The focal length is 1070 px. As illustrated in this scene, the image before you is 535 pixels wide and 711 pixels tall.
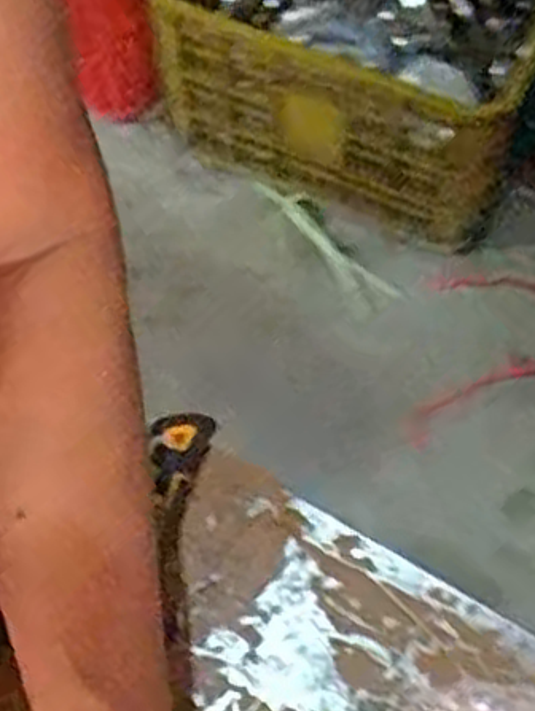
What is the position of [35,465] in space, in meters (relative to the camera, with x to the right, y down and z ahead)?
(-0.087, 0.041, 0.397)

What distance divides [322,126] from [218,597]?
108.7cm

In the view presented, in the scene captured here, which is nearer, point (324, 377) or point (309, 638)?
point (309, 638)

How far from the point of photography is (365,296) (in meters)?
1.716

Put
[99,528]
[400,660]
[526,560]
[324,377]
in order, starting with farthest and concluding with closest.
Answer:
1. [324,377]
2. [526,560]
3. [400,660]
4. [99,528]

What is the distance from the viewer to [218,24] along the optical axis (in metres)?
1.586

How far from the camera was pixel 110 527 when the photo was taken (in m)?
0.416

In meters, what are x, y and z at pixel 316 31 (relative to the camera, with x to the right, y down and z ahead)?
(0.066, -0.443, 1.550)

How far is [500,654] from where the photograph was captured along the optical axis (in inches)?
25.24

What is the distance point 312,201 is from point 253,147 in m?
0.121

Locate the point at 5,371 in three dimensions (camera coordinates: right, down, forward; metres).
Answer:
(-0.096, 0.006, 0.393)

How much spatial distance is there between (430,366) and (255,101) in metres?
0.479

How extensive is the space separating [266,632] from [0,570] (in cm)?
28.8

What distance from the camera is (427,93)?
1.482 meters

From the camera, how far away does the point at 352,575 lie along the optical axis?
667mm

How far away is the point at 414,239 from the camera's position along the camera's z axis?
170.3 cm

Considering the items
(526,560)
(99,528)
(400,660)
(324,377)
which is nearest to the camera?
(99,528)

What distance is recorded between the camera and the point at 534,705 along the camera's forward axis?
598 millimetres

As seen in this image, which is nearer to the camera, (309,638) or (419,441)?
(309,638)

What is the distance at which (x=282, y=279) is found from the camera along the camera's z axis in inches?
68.56

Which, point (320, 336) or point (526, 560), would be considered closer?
point (526, 560)

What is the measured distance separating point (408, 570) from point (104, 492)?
307 mm

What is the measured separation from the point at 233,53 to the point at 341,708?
1178mm
